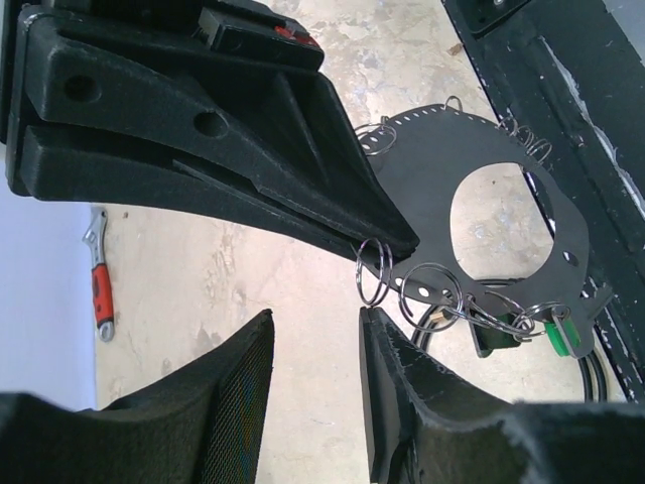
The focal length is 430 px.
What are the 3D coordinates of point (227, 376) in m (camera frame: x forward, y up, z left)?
(0.092, -0.028, 0.020)

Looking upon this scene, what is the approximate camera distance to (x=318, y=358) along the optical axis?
1.503 feet

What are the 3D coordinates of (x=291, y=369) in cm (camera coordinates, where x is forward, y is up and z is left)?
(47.7, -14.0, 3.3)

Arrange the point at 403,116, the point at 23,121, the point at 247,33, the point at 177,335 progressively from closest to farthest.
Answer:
the point at 23,121 → the point at 247,33 → the point at 403,116 → the point at 177,335

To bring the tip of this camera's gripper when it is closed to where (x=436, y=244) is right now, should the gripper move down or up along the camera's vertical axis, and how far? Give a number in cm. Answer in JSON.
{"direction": "up", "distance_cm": 2.5}

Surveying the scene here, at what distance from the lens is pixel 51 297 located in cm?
75.8

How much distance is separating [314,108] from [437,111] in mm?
100

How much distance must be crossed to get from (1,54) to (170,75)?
43mm

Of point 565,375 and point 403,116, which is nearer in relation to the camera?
point 403,116

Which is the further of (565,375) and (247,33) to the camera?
(565,375)

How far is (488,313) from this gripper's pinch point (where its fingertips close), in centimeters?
5.9

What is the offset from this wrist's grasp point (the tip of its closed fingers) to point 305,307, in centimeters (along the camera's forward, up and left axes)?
(33.4, -4.7, 1.8)

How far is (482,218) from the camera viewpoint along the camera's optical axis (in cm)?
38.3

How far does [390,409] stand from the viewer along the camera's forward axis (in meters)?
0.085

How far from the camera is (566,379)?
0.318m

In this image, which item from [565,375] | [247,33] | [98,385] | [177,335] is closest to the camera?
[247,33]

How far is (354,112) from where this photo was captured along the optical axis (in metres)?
0.496

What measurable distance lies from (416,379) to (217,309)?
19.93 inches

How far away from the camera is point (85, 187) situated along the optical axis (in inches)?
5.24

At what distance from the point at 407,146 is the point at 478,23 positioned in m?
0.291

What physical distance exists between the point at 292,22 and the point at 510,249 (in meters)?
0.275

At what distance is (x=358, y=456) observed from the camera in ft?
1.342

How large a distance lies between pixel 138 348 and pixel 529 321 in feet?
2.056

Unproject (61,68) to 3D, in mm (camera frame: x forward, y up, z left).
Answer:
(106, 41, 62)

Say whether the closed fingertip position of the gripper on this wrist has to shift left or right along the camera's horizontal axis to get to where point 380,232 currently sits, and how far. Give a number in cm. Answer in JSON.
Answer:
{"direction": "right", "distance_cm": 2.0}

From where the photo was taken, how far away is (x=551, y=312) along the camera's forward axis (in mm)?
162
